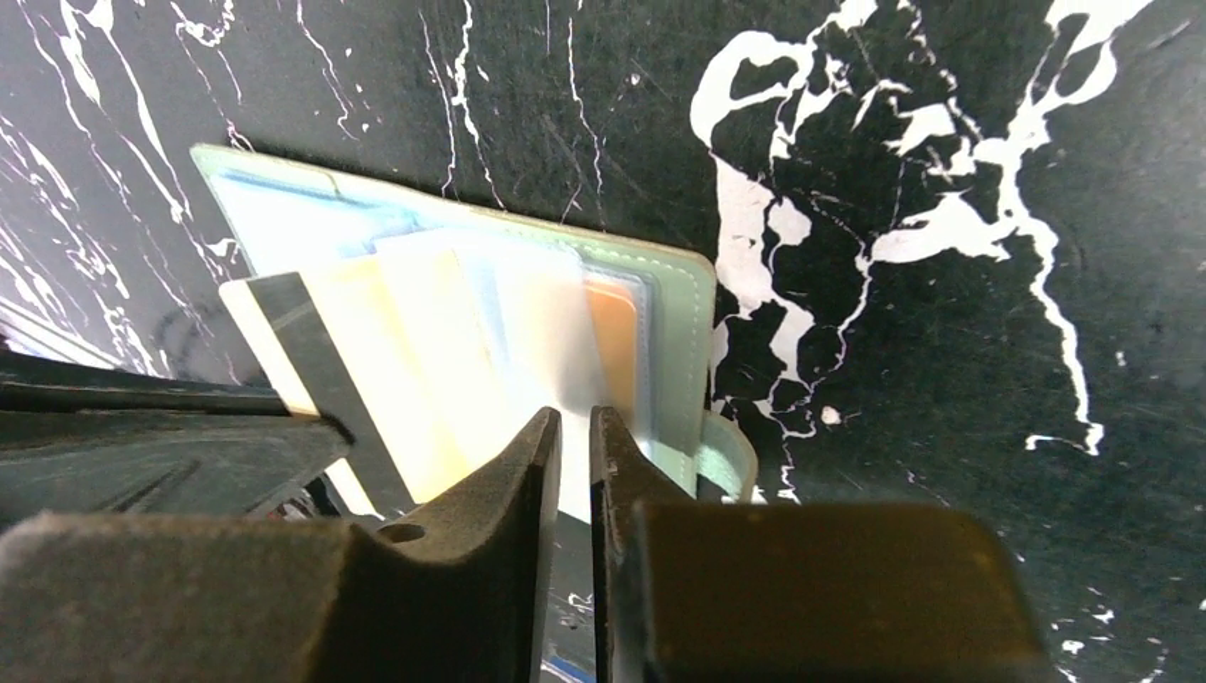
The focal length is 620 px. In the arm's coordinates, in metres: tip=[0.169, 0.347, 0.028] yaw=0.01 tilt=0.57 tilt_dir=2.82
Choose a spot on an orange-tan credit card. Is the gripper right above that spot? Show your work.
Orange-tan credit card: at (363, 377)
Going straight down, the gripper lands at: (590, 399)
Error right in the image ~ -0.056 m
Error up in the image ~ 0.000 m
Image right, in the arm's axes = (cos(yaw), sin(yaw)) = (cos(0.01), sin(0.01)) = (1.000, 0.010)
Image up, in the arm's axes = (-sin(yaw), cos(yaw)) = (-0.010, 1.000)
Move = error right * image right + error up * image up = -0.056 * (1.000, 0.010) + 0.000 * (-0.010, 1.000) = (-0.056, -0.001) m
Goal = tip + move = (0.169, 0.347) + (-0.056, -0.001) = (0.113, 0.346) m
Distance to move = sqrt((-0.056)**2 + (-0.001)**2) = 0.056 m
Lined up (within 0.02 m)? 0.056 >= 0.02, so no
